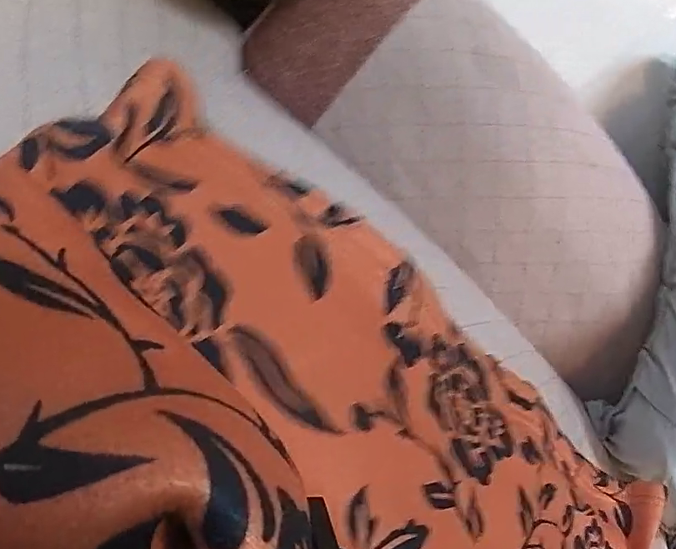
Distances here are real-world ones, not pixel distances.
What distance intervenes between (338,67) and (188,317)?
1.176 ft

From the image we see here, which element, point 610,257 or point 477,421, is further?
point 610,257

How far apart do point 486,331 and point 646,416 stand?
22.2cm

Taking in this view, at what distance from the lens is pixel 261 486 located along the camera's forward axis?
0.071 m

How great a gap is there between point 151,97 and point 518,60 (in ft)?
1.362

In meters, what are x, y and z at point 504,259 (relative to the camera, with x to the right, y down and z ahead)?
(0.168, -0.020, 0.501)

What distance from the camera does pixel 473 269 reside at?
0.506 metres

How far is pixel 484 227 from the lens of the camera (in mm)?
488

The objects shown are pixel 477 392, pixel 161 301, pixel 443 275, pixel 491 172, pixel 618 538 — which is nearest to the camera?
pixel 161 301

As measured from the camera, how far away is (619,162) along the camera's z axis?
52.0 centimetres

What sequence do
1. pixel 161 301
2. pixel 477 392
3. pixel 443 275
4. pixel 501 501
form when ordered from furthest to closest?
pixel 443 275, pixel 477 392, pixel 501 501, pixel 161 301

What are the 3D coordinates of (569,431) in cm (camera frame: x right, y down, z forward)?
(21.1, 12.6, 40.9)

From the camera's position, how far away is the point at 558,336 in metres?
0.531

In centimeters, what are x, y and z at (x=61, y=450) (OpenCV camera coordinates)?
(-3.4, 2.1, 5.4)

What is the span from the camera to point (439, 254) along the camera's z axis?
43.1 centimetres

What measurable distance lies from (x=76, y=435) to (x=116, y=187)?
110mm

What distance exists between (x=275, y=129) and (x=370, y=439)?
0.269 meters

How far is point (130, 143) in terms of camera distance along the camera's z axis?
0.163m

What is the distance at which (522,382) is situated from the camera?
28.4cm

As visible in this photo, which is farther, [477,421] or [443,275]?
[443,275]

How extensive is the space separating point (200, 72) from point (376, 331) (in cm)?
25.7

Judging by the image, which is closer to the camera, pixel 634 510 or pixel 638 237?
pixel 634 510

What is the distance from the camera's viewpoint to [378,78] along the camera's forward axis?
1.443 ft
